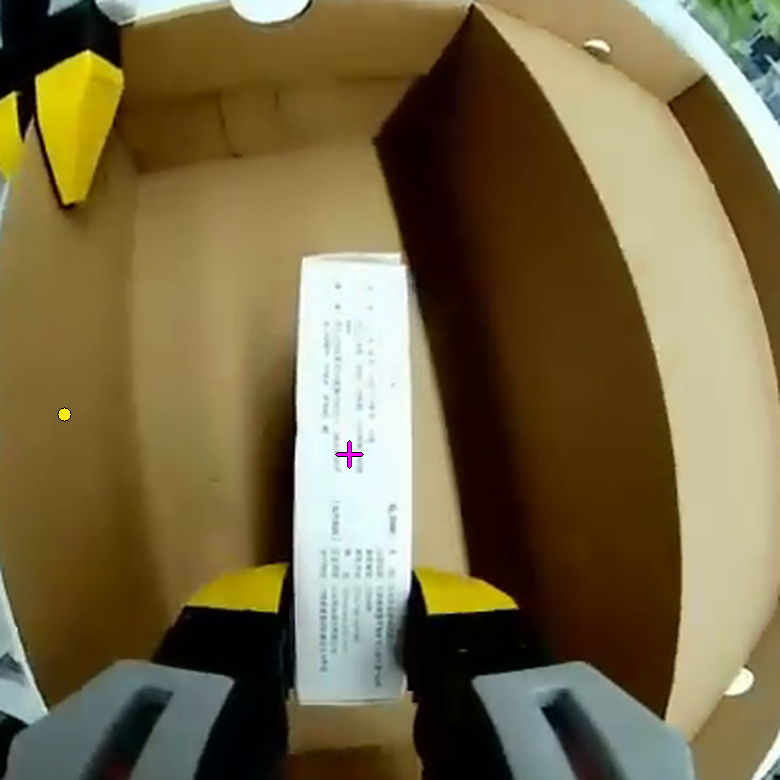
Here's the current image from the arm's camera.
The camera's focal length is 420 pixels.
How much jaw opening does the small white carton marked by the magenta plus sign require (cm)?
2.7cm.
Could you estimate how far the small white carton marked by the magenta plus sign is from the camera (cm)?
9.5cm.
